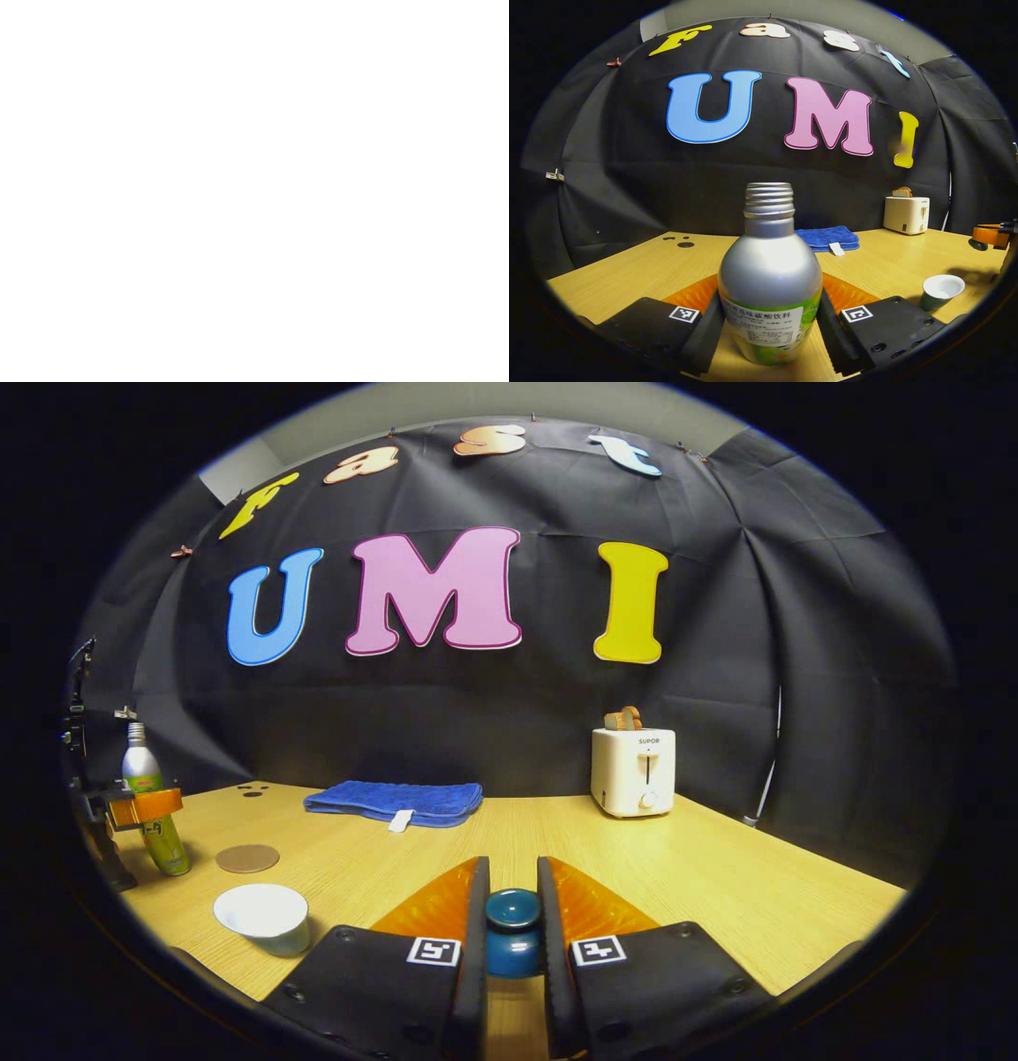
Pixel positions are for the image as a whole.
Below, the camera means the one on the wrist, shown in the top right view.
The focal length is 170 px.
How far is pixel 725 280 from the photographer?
0.277 ft

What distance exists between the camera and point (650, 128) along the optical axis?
1.517 ft

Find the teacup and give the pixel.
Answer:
(942, 291)

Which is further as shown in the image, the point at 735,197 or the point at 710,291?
the point at 735,197

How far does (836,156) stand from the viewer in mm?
542

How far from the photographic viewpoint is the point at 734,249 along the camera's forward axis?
0.094m

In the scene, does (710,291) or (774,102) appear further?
(774,102)

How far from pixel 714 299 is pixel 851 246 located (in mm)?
469

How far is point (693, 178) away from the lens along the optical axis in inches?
20.49

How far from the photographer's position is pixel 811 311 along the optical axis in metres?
0.076

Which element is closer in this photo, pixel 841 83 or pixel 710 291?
pixel 710 291

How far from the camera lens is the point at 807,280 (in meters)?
0.078

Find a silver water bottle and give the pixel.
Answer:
(770, 265)

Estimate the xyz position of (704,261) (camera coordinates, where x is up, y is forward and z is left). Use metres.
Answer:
(-0.191, 0.359, 0.142)

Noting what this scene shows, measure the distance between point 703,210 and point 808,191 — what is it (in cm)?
36.7

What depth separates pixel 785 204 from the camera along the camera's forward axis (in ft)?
0.301

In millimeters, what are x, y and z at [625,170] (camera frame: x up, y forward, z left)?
(89, 478, 521)

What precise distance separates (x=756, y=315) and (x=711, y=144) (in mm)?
518
